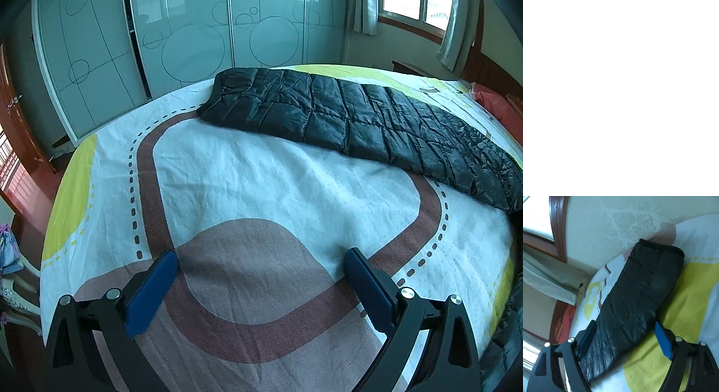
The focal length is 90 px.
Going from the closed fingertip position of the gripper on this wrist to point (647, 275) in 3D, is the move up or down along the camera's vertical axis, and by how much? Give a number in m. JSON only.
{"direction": "up", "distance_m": 0.070}

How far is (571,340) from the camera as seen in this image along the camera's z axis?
0.069 m

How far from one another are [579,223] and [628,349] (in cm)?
35.8

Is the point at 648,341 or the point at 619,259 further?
the point at 619,259

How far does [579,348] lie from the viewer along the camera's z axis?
6.6cm

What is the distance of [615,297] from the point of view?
0.663 ft

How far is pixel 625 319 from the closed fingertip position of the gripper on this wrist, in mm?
24

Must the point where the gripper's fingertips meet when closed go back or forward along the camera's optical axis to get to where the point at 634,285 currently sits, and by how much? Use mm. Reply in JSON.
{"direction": "forward", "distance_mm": 32}

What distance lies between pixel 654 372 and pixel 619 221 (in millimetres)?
304

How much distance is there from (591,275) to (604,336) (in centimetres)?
69.4

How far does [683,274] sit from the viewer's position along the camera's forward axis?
0.323 ft

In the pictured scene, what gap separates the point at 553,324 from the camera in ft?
4.671

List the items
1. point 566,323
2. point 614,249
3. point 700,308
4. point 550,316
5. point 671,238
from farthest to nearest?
point 550,316 → point 566,323 → point 614,249 → point 671,238 → point 700,308

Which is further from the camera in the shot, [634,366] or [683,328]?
[634,366]

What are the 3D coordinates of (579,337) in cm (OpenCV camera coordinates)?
(-4.1, 4.2, 7.8)

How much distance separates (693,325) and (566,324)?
4.859 feet

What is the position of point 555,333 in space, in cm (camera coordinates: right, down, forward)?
(-133.0, 78.0, 141.5)

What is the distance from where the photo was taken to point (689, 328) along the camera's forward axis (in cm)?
6.9

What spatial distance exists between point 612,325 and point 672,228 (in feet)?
0.753

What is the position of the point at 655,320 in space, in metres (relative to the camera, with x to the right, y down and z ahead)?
(0.042, 0.033, 0.107)

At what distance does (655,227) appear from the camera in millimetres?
165

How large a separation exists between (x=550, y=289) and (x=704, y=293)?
860 millimetres

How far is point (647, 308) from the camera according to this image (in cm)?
12.0

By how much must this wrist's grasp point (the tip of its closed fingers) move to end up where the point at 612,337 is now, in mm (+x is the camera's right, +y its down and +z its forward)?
(-22, 40, 31)

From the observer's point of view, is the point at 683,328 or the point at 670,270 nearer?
the point at 683,328

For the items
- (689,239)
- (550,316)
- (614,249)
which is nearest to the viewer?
(689,239)

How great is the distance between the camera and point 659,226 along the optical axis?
6.20 inches
